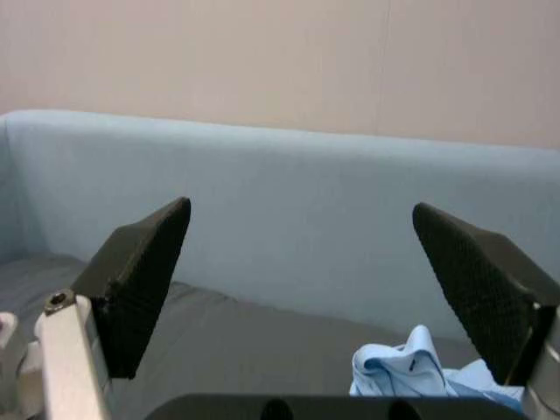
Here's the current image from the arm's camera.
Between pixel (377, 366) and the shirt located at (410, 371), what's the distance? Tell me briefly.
About 0.050 metres.
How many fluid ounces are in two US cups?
Two US cups hold 16 US fluid ounces.
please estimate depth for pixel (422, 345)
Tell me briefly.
I'd estimate 0.418 metres.
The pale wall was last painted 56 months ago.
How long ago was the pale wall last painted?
56 months ago
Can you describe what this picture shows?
Two black gripper fingers reach over a dark grey padded surface with a light blue padded back, with a crumpled light blue cloth item at the lower right and a plain pale wall behind.
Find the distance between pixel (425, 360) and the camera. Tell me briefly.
0.425 metres or so.
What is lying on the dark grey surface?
A crumpled light blue cloth item
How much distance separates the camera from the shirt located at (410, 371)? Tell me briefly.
0.436 metres, roughly.
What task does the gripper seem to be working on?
It seems to be getting ready to pick up or handle a piece of fabric.
